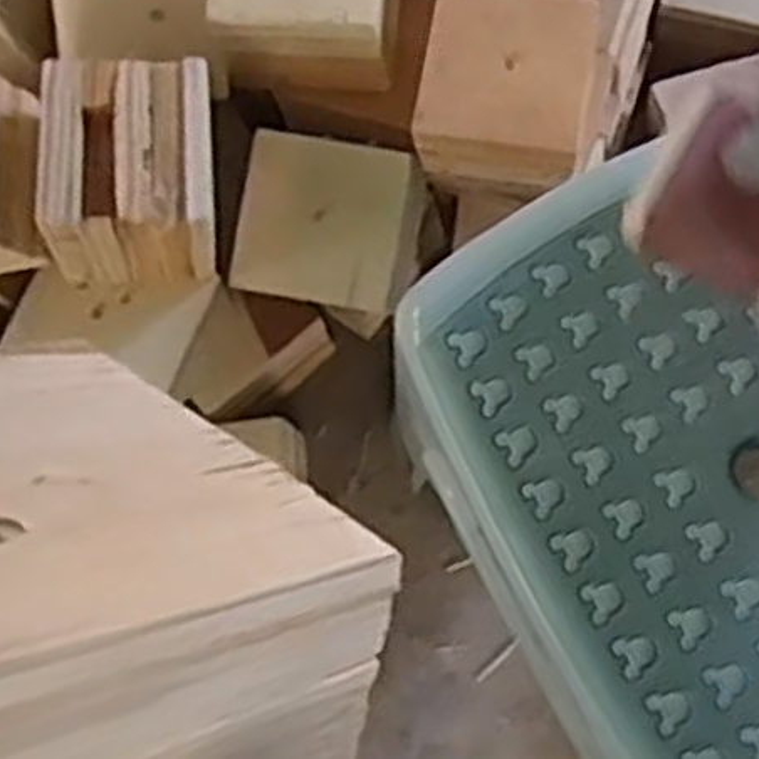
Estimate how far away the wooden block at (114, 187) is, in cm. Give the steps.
Endpoints: (125, 60), (125, 289)
Physical span ≈ 12.3 cm
Apparent span = 289 - 60 = 229 px
Focal length ≈ 1200 px
Depth = focal length * physical span / apparent span = 1200 * 12.3 / 229 = 64.5 cm
